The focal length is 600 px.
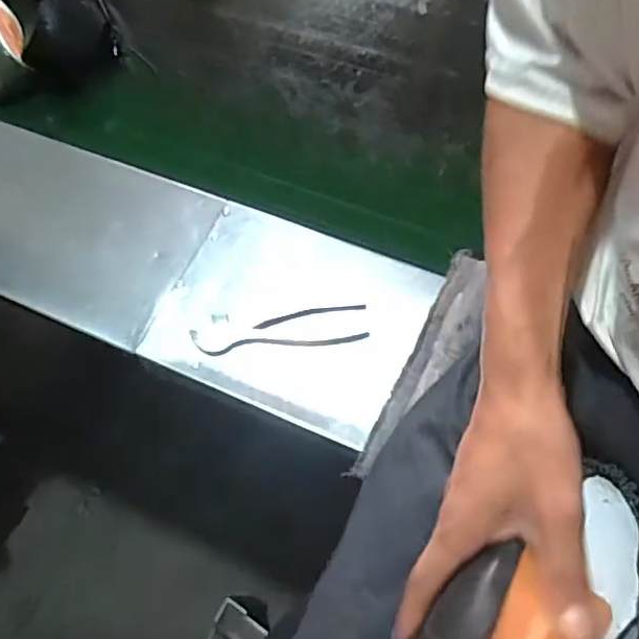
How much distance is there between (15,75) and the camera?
0.864 meters

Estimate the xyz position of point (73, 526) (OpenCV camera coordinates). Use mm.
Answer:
(-503, 424, 1250)

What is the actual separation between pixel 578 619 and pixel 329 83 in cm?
74.3

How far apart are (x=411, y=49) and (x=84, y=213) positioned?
507mm

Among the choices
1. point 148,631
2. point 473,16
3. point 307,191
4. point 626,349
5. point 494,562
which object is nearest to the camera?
point 494,562

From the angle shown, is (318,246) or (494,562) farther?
(318,246)

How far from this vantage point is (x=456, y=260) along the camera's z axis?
66.8 centimetres

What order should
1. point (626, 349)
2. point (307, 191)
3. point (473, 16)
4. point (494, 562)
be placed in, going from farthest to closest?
point (473, 16) > point (307, 191) > point (626, 349) > point (494, 562)

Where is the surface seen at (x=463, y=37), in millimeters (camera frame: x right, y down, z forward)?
(205, -402, 851)

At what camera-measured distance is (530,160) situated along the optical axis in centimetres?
34.7

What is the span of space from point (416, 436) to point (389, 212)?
34.8cm

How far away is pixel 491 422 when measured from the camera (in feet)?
1.087

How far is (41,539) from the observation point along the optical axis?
1.240 meters

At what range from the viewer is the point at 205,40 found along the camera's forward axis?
2.974ft

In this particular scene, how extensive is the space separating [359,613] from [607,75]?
39.8 centimetres

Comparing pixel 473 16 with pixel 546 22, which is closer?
pixel 546 22

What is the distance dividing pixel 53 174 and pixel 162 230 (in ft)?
0.614

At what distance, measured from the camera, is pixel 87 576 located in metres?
1.251

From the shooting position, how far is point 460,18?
874mm

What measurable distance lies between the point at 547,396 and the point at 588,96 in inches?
6.98

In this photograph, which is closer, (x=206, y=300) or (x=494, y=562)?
(x=494, y=562)

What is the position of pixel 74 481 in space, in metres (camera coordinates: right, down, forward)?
(-0.514, 0.340, 1.279)

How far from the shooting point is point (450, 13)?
0.883 meters
